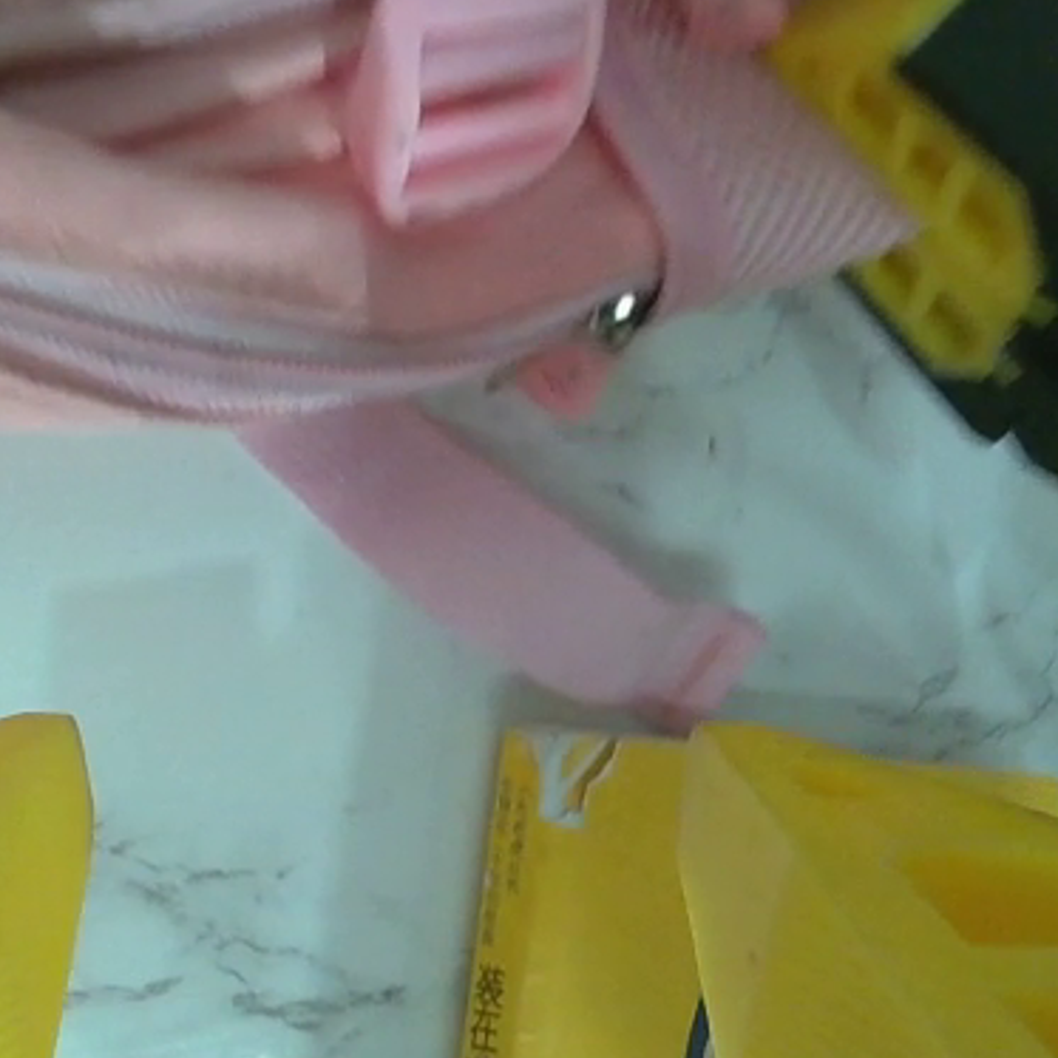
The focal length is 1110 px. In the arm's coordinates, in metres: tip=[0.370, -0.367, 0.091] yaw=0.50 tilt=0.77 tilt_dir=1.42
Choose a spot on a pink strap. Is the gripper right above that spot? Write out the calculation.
Pink strap: at (452, 534)
Spot straight below the gripper: (125, 668)
Error right in the image: about 0.055 m
Error up in the image: about 0.020 m
Image right, in the arm's axes = (cos(yaw), sin(yaw)) = (cos(0.50), sin(0.50)) = (0.878, 0.479)
Image up, in the arm's axes = (-sin(yaw), cos(yaw)) = (-0.479, 0.878)
Move = error right * image right + error up * image up = 0.055 * (0.878, 0.479) + 0.020 * (-0.479, 0.878) = (0.039, 0.044) m
Target = tip + move = (0.370, -0.367) + (0.039, 0.044) = (0.409, -0.323) m
Distance to move = sqrt(0.039^2 + 0.044^2) = 0.059 m
Lined up (within 0.02 m)? 0.059 >= 0.02, so no
